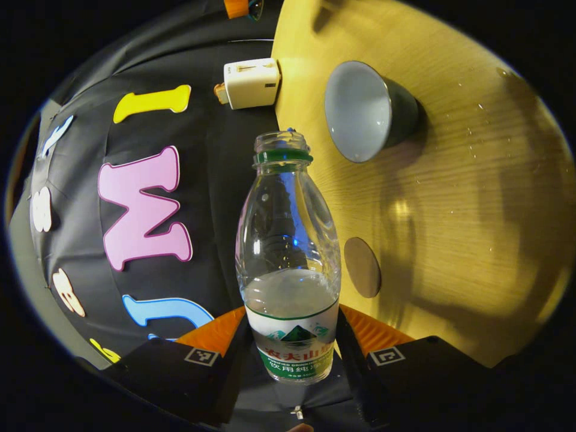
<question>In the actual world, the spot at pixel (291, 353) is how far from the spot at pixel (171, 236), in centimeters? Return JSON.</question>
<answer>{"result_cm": 45.3}</answer>
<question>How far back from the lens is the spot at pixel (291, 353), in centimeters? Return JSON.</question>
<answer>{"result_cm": 9.0}</answer>
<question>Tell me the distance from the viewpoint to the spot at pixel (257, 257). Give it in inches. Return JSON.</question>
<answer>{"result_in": 3.7}</answer>
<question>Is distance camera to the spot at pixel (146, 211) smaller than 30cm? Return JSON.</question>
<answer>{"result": false}</answer>
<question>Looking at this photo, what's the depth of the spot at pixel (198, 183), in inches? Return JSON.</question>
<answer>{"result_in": 18.3}</answer>
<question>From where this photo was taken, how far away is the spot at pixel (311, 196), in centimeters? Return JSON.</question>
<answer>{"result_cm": 9.7}</answer>
